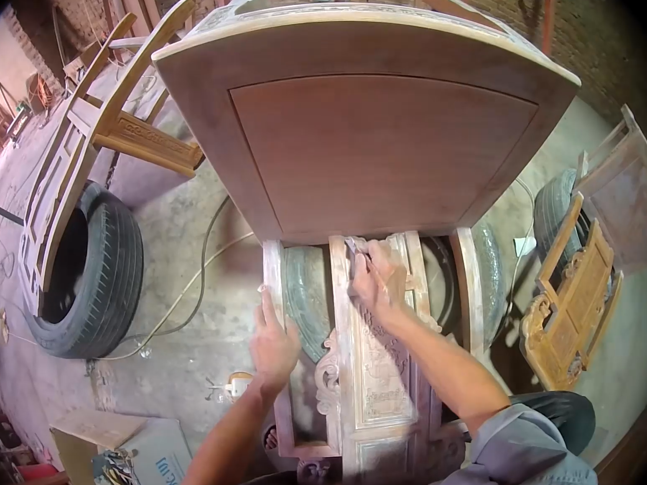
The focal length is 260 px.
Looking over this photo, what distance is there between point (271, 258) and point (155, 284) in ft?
1.490

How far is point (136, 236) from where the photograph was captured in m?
0.640

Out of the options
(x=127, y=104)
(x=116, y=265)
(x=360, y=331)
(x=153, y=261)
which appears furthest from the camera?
(x=127, y=104)

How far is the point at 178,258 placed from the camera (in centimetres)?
67.8

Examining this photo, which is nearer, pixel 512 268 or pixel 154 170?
pixel 512 268

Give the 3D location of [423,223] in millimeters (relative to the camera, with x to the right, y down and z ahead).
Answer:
(193, -37, 468)

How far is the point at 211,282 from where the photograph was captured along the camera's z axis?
66.0cm

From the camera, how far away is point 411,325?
1.141ft

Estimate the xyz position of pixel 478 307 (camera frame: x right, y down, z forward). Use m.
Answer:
(0.306, 0.125, 0.428)

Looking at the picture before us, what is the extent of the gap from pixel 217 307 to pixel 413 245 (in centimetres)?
51.8

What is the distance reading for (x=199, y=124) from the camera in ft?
0.712

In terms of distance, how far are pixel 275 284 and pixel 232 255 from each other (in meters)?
0.295

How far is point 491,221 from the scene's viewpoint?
2.439ft

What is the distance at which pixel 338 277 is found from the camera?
45.2cm

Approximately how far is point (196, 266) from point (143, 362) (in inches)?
14.07

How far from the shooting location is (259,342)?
0.402 m

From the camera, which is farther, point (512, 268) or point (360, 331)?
point (512, 268)

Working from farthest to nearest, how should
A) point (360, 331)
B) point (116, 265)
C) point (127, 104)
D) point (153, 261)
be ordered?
point (127, 104) → point (153, 261) → point (116, 265) → point (360, 331)

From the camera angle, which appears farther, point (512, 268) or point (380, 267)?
point (512, 268)

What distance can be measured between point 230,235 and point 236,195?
0.402m

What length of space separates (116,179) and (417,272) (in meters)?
1.111

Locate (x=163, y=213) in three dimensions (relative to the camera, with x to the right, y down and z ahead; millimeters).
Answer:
(-524, -100, 725)

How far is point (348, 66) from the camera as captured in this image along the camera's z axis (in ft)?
0.578
